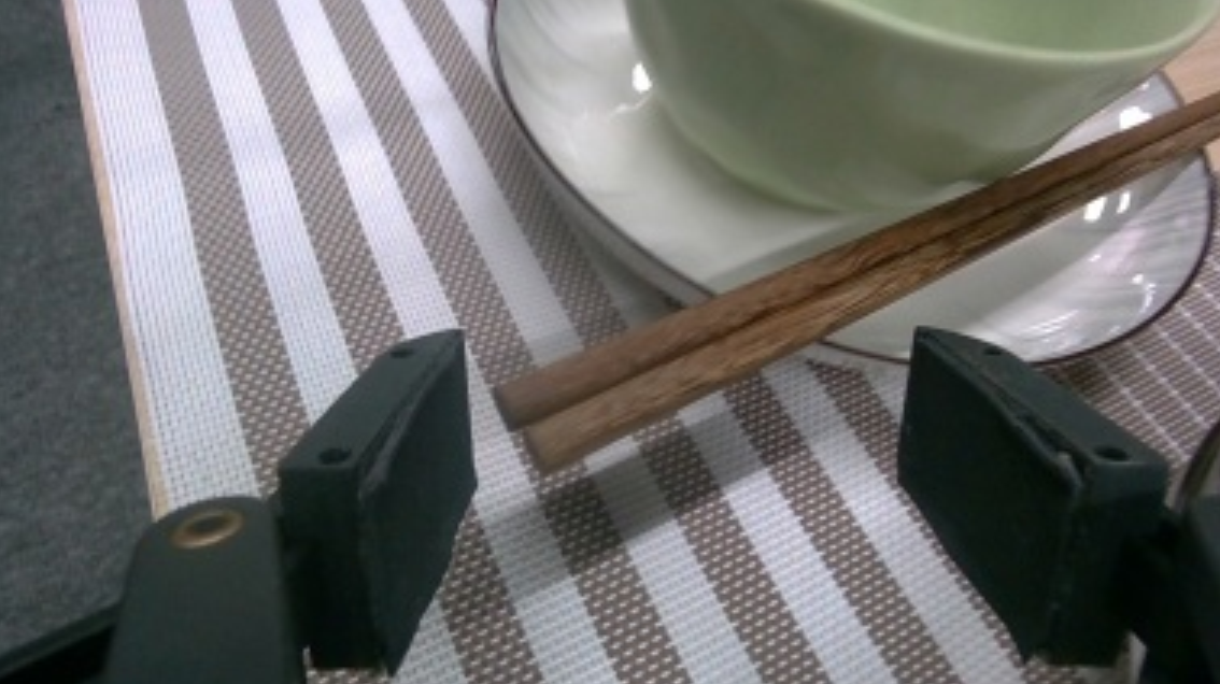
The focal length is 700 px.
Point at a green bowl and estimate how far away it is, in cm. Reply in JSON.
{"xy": [908, 56], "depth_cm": 10.9}
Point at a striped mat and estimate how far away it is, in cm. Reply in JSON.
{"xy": [263, 188], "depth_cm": 16.3}
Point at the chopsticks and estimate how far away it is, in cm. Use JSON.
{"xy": [840, 279], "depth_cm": 12.7}
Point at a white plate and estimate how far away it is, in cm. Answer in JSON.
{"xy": [582, 124], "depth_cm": 17.8}
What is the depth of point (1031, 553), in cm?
7.3
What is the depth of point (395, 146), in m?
0.177
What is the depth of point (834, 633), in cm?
12.9
